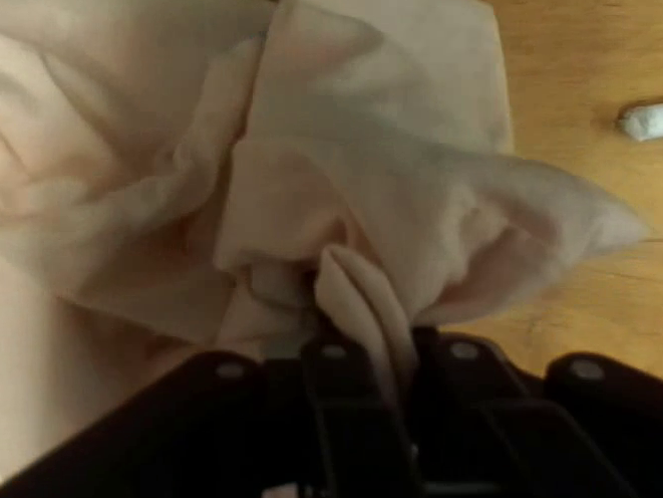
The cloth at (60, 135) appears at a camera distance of 17.3 centimetres.
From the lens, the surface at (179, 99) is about 18.7 centimetres away.
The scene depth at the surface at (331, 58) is 16.7 centimetres.
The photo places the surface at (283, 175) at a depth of 15.6 centimetres.
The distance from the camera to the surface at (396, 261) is 14.7 centimetres.
